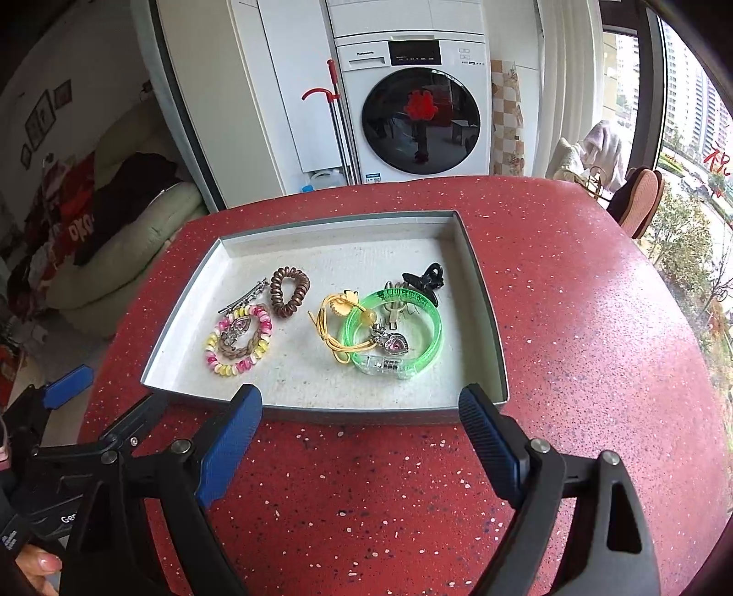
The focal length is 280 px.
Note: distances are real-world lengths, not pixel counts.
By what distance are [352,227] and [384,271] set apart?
6.7 centimetres

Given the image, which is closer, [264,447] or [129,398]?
[264,447]

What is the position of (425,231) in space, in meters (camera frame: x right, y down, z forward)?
(0.073, -0.089, 0.293)

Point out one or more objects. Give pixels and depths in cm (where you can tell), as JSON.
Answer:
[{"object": "silver hair clip", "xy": [244, 296], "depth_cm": 27.5}, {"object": "brown spiral hair tie", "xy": [289, 290]}, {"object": "yellow cord", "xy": [332, 330]}, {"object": "pink-and-yellow coil bracelet", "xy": [237, 343]}, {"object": "shallow grey tray", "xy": [490, 321], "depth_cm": 18.3}, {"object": "clear green bangle", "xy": [437, 334]}]

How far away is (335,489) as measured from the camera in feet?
0.517

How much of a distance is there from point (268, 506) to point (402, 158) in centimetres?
124.5

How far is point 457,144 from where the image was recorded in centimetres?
99.3

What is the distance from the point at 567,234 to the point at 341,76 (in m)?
1.013

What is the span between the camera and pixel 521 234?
28.9cm

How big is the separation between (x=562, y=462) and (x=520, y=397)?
0.133 m

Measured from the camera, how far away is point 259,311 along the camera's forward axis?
0.249m

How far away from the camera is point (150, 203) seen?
0.806 meters

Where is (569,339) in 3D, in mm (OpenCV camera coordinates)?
(181, 23, 193)

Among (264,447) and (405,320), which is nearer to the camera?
(264,447)

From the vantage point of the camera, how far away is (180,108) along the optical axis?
0.642 meters

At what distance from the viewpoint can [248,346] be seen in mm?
231

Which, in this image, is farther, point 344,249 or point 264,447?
point 344,249

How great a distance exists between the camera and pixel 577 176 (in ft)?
1.741
